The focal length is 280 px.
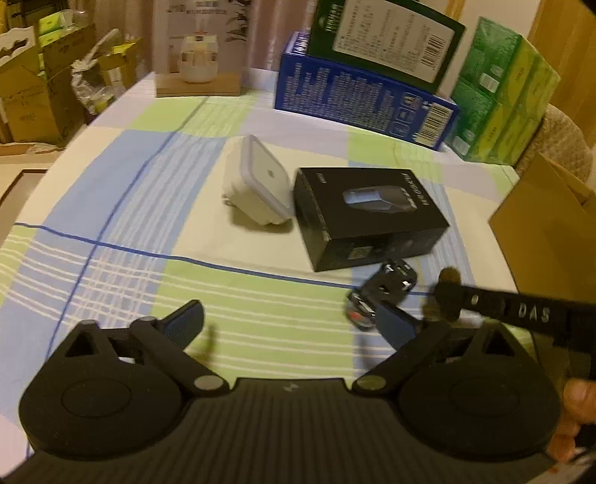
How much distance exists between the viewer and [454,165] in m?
0.391

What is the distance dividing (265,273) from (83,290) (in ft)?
0.480

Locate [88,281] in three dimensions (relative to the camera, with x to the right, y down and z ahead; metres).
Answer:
(-0.157, 0.035, 0.173)

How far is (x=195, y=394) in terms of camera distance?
56 millimetres

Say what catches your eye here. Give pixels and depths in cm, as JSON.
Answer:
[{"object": "checked tablecloth", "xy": [149, 209], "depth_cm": 22.7}, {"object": "white adapter", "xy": [257, 182], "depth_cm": 19.8}]

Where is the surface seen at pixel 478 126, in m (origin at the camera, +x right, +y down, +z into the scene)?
(0.318, -0.185, 0.365)

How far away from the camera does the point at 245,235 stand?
0.753 feet

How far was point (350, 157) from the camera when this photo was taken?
0.331 meters

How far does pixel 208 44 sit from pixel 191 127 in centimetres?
13.0

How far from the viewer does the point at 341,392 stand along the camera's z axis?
0.057 metres

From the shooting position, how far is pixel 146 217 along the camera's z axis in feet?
0.724

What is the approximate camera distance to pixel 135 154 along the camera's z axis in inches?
10.49

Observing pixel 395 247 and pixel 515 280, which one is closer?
pixel 395 247

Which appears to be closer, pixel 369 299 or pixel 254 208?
pixel 369 299

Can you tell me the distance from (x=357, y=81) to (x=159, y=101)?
0.288 metres

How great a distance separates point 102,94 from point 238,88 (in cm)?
65.5

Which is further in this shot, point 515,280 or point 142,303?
point 515,280

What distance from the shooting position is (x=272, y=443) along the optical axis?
4.2 cm
